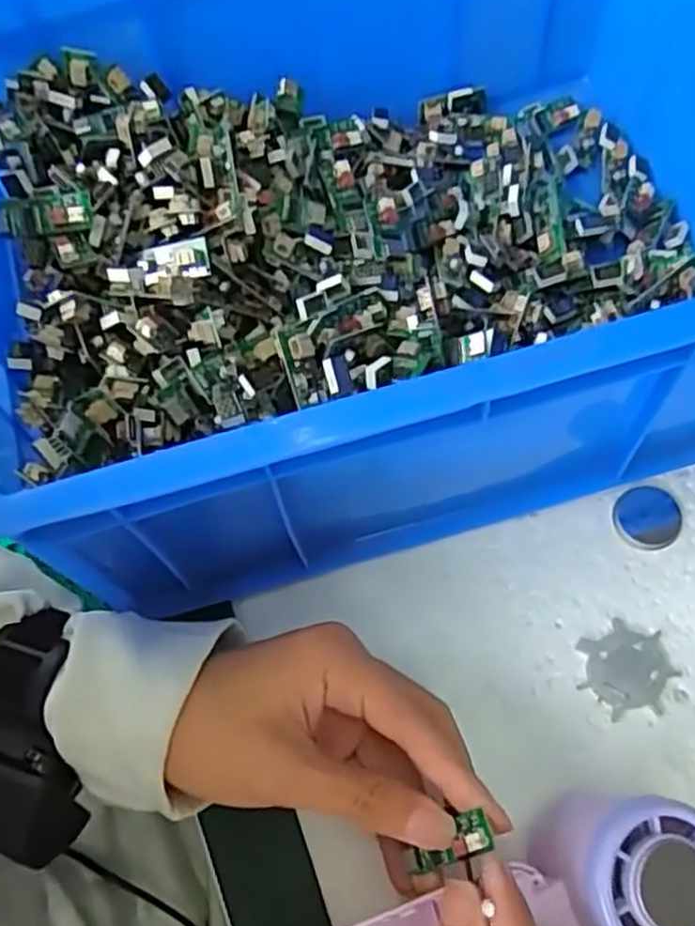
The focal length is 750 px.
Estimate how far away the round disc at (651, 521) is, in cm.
34.1
